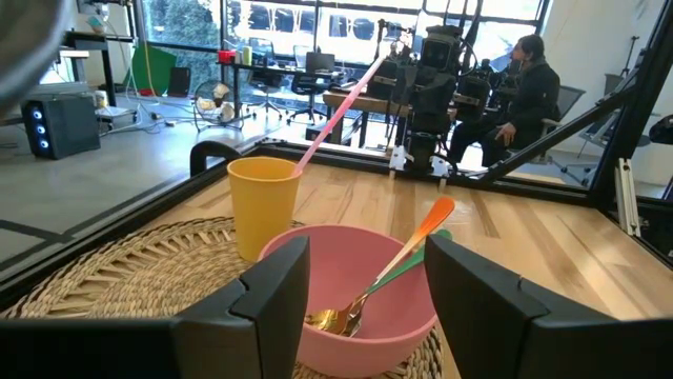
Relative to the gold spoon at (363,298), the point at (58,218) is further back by 1.82 metres.
